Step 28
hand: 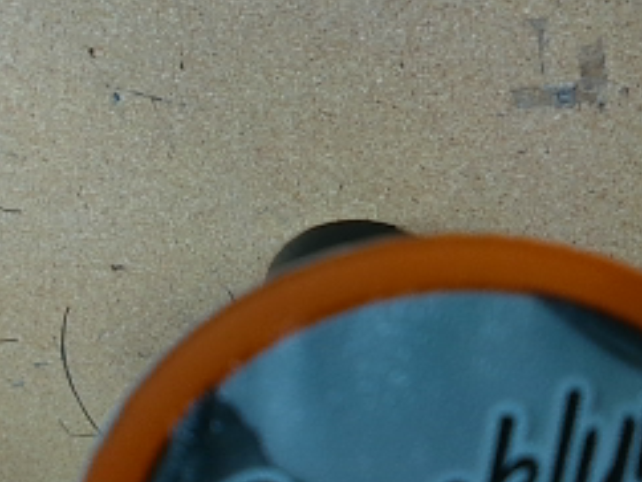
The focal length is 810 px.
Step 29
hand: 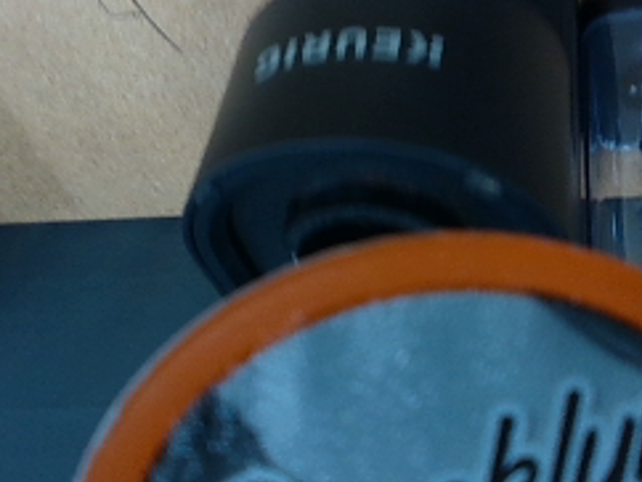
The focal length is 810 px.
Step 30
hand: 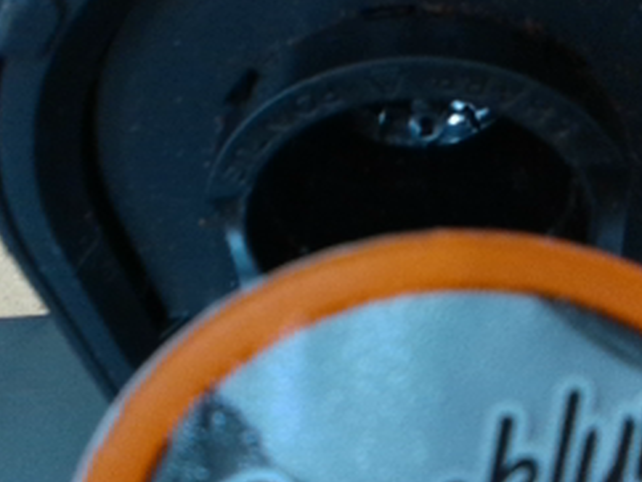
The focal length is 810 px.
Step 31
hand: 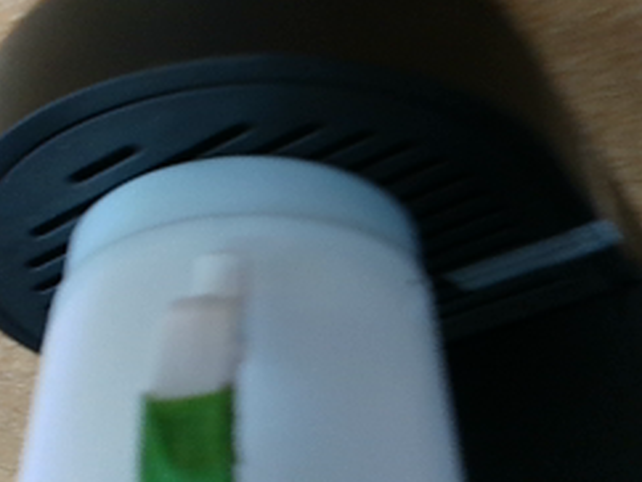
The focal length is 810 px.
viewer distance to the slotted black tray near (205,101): 5 inches
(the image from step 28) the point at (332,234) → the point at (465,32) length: 5 inches
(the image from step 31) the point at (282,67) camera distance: 4 inches
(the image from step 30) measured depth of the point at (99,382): 6 inches
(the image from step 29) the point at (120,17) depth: 22 inches
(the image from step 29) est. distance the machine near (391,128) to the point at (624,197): 7 inches
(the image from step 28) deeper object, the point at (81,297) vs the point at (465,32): the point at (81,297)
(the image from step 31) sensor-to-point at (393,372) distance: 5 inches
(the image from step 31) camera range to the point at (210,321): 3 inches
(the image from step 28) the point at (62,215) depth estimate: 19 inches
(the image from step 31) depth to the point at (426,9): 5 inches
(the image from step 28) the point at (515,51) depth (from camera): 15 inches
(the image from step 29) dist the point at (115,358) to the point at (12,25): 11 inches
